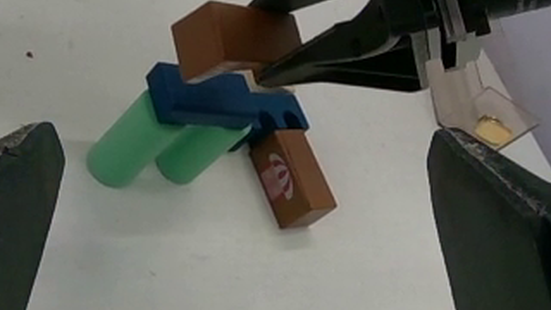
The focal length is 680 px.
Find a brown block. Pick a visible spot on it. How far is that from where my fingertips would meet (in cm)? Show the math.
Where the fingertips would meet: pixel (241, 141), depth ~ 14.9 cm
Brown block: pixel (297, 188), depth ~ 43.8 cm
Ahead = object depth - fingertip depth = 43.8 - 14.9 = 28.9 cm
Right of the fingertips ~ 2.6 cm
Down from the fingertips ~ 6.3 cm
Total distance = sqrt(ahead**2 + right**2 + down**2) = sqrt(28.9**2 + 2.6**2 + 6.3**2) = 29.7 cm
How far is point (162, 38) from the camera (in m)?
0.48
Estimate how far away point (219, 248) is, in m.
0.40
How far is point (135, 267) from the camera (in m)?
0.36
